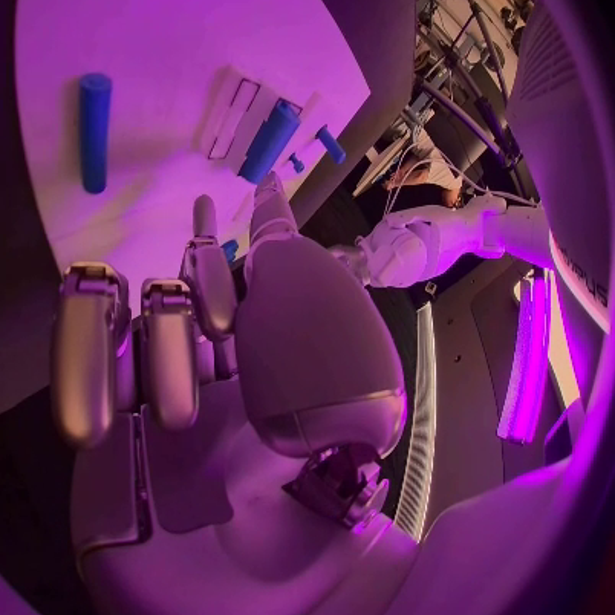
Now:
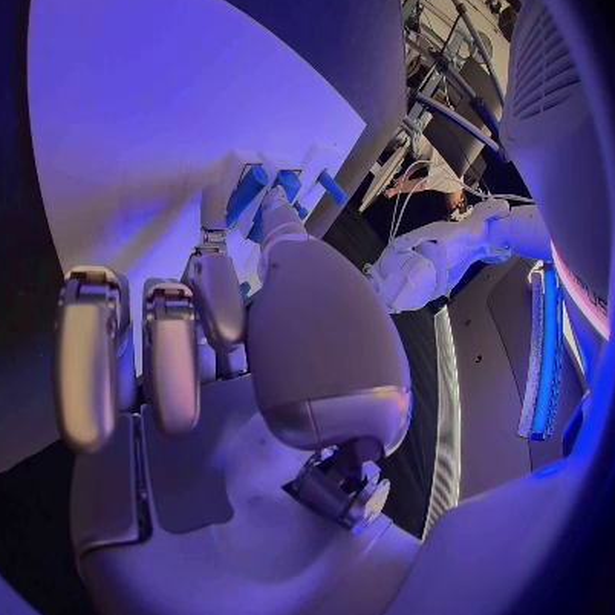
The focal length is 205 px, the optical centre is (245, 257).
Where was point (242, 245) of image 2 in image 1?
[233, 187]
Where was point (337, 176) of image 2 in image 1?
[337, 139]
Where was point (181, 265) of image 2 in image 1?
[169, 192]
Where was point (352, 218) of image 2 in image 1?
[345, 203]
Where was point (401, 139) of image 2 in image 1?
[401, 131]
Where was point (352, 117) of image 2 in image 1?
[358, 79]
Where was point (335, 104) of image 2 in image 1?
[343, 57]
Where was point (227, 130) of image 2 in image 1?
[232, 42]
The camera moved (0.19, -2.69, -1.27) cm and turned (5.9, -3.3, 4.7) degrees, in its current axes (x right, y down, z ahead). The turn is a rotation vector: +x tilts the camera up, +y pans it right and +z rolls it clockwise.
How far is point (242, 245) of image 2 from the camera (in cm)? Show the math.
Match in image 1: (233, 187)
Lens distortion: too large to triangulate
Estimated depth ≈ 25.0 cm
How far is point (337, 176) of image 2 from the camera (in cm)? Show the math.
Match in image 1: (337, 139)
Lens distortion: too large to triangulate
Estimated depth ≈ 35.4 cm
